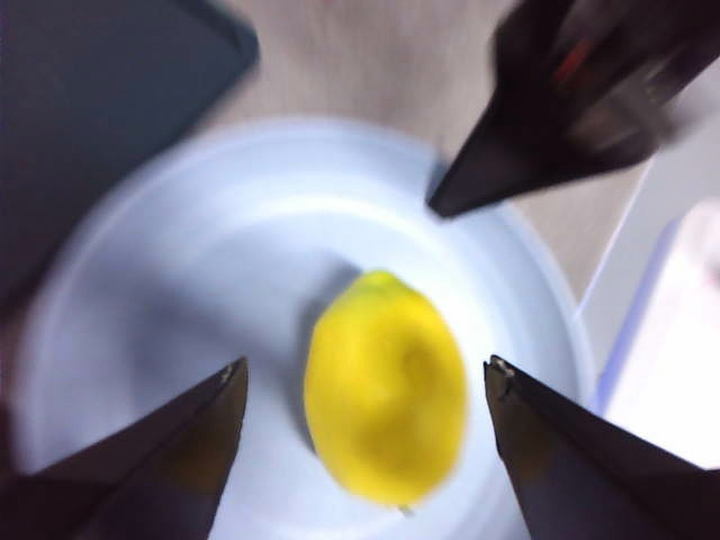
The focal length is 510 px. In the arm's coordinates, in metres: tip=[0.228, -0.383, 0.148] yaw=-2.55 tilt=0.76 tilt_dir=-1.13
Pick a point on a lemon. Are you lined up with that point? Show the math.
Lemon: pixel (384, 421)
Where the gripper would land if lowered vertically: (331, 427)
Gap right in the picture ≈ 0.015 m
Gap up in the picture ≈ -0.004 m
Picture right, in the arm's axes = (cos(yaw), sin(yaw)) = (cos(-2.55), sin(-2.55)) = (-0.830, -0.558)
Picture up, in the arm's axes = (-sin(yaw), cos(yaw)) = (0.558, -0.830)
Move = gap right × picture right + gap up × picture up = 0.015 × (-0.830, -0.558) + (-0.004) × (0.558, -0.830) = (-0.015, -0.005) m
New position = tip + move = (0.228, -0.383) + (-0.015, -0.005) = (0.213, -0.388) m
Distance to move = √((-0.015)² + (-0.005)²) = 0.016 m
Lined up (within 0.02 m)? 0.016 < 0.02, so yes
